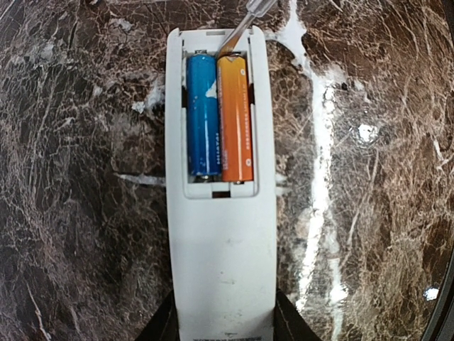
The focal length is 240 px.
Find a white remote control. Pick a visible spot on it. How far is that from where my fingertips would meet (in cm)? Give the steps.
Where the fingertips would meet: at (226, 300), depth ~ 9.2 cm
White remote control: at (223, 263), depth ~ 7.4 cm
Forward = object depth - fingertip depth = 7.4 - 9.2 = -1.8 cm
Right of the fingertips ~ -0.2 cm
Down from the fingertips ~ -2.4 cm
Total distance = sqrt(forward**2 + right**2 + down**2) = sqrt((-1.8)**2 + (-0.2)**2 + (-2.4)**2) = 3.0 cm
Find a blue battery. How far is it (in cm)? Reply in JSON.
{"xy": [202, 114], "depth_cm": 7.6}
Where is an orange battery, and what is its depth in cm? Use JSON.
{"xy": [235, 117], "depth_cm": 7.6}
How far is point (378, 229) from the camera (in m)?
0.092
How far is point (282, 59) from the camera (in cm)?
9.6
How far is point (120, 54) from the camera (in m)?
0.100
